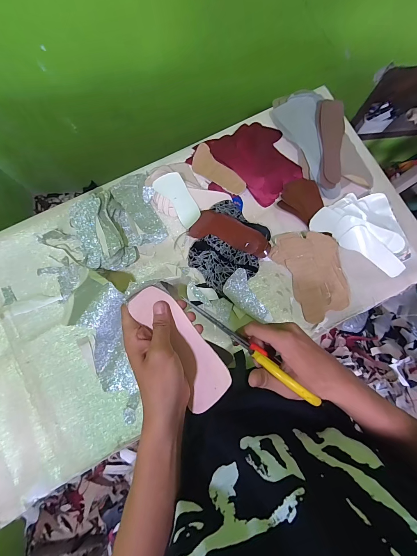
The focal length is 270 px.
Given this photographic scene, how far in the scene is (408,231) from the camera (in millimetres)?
715

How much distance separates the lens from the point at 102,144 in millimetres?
1176

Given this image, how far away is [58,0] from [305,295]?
39.08 inches

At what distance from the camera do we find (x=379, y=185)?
735 mm

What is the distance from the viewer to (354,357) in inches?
55.00

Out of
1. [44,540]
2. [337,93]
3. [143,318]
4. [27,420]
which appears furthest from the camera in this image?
[44,540]

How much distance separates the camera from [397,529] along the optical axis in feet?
0.66

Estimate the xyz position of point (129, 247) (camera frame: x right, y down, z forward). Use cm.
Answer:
(-19.6, -7.5, 68.4)

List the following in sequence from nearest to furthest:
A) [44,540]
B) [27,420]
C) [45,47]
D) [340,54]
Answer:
[27,420]
[45,47]
[340,54]
[44,540]

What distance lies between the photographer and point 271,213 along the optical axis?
725 mm

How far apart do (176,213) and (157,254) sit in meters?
0.12

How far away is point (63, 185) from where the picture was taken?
1.49 metres

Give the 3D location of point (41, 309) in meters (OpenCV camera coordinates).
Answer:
(-0.404, 0.077, 0.663)

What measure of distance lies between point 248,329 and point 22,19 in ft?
3.23

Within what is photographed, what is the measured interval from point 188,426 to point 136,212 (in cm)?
51.4

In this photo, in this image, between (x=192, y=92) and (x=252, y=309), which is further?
(x=192, y=92)

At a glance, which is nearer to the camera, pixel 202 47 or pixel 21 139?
pixel 202 47

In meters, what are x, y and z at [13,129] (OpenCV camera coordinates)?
(-0.758, -0.576, 1.064)

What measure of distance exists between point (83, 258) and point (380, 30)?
45.64 inches

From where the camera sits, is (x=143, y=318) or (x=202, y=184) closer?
(x=143, y=318)

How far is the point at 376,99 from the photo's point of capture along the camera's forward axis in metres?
1.31

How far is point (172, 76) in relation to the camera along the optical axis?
903mm

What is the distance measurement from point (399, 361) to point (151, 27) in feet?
5.54
